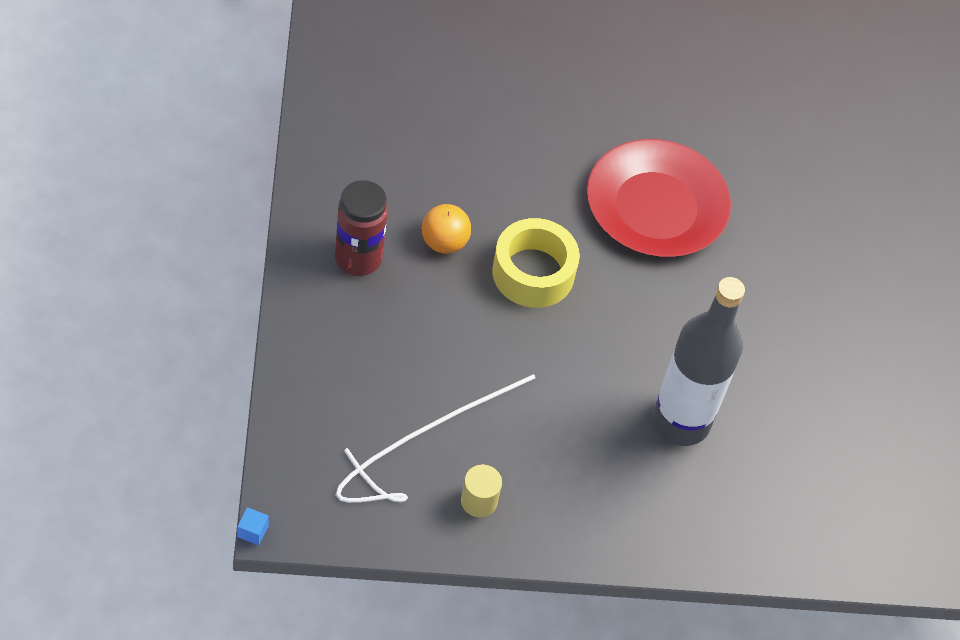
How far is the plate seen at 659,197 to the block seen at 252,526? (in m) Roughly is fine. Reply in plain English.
It's about 0.7 m.
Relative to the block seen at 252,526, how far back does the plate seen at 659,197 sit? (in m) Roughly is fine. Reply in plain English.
By about 0.4 m.
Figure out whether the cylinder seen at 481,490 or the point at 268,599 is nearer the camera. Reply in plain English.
That's the cylinder seen at 481,490.
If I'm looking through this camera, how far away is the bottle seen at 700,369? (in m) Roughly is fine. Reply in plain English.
Around 2.3 m.
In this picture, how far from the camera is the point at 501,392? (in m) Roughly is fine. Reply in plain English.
It's about 2.5 m away.
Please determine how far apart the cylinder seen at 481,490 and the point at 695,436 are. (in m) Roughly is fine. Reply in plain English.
Just about 0.3 m.
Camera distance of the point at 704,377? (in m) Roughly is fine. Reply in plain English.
Depth: 2.3 m.
